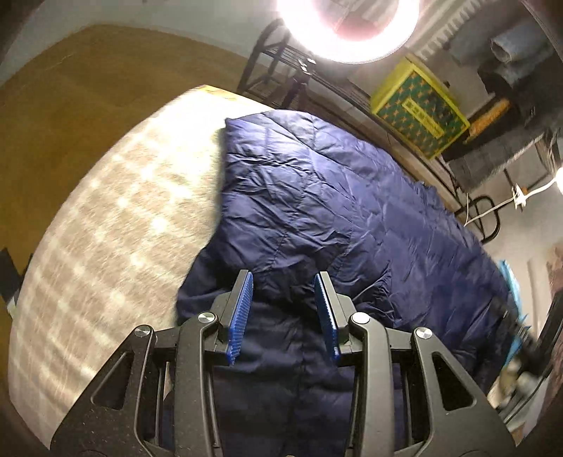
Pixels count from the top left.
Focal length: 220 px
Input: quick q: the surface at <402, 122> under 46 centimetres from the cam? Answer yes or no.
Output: No.
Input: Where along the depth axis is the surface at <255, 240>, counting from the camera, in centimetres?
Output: Approx. 16.3 centimetres.
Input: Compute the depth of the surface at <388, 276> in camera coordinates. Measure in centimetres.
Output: Approx. 18.9 centimetres.
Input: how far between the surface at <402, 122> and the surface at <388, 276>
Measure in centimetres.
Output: Approx. 73.1 centimetres.
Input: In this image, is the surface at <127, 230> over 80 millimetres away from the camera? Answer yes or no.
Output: Yes.
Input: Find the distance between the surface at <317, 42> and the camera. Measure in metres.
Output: Approx. 0.296 metres.
